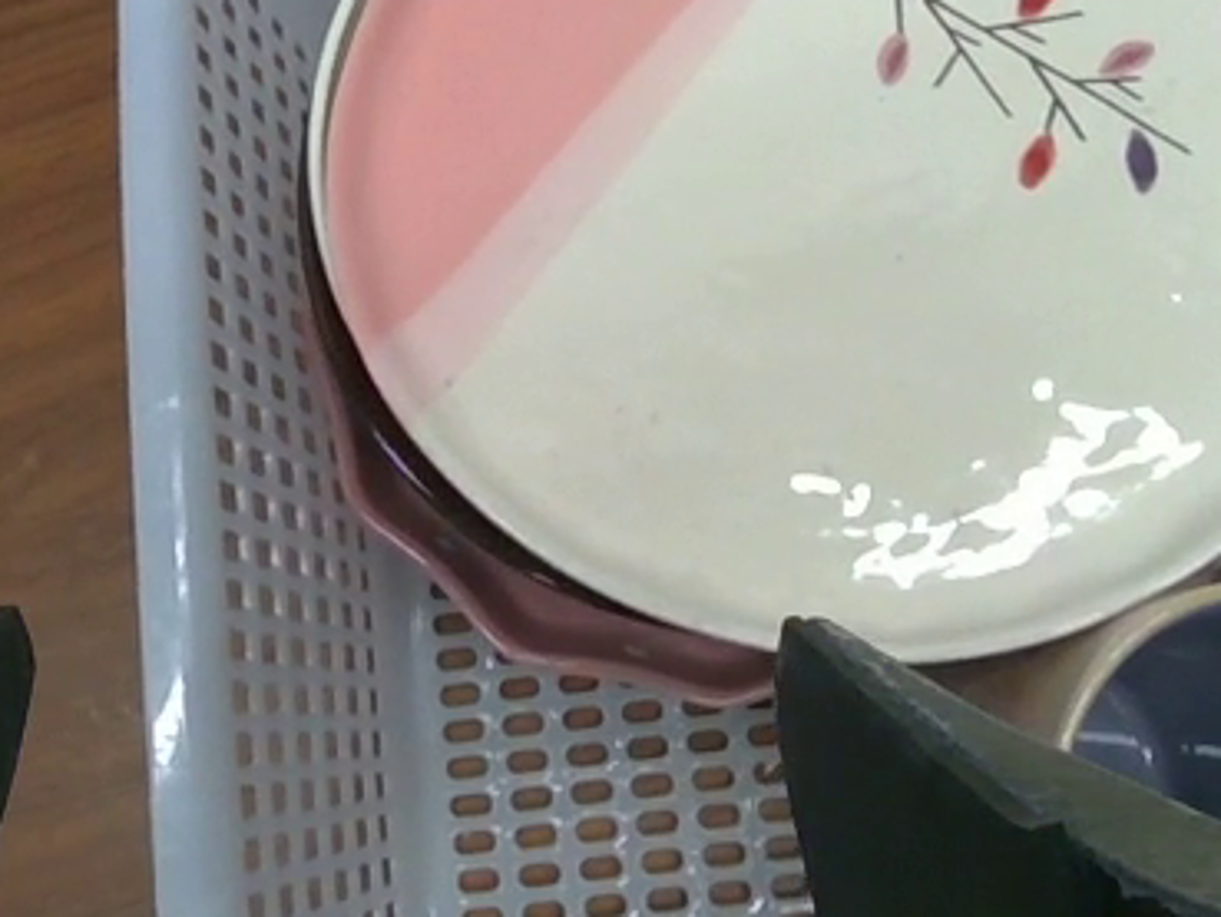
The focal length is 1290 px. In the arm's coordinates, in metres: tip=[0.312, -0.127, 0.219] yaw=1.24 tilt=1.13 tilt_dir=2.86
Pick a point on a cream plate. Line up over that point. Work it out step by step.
Cream plate: at (855, 180)
Going straight down, the gripper lands at: (497, 741)
Error right in the image ≈ 0.079 m
Error up in the image ≈ 0.105 m
Image right, in the arm's axes = (cos(yaw), sin(yaw)) = (cos(1.24), sin(1.24)) = (0.325, 0.946)
Image up, in the arm's axes = (-sin(yaw), cos(yaw)) = (-0.946, 0.325)
Move = error right × image right + error up × image up = 0.079 × (0.325, 0.946) + 0.105 × (-0.946, 0.325) = (-0.074, 0.109) m
New position = tip + move = (0.312, -0.127) + (-0.074, 0.109) = (0.238, -0.018) m
Distance to move = √((-0.074)² + 0.109²) = 0.132 m
Lined up to begin with (within 0.02 m)? 0.132 ≥ 0.02, so no
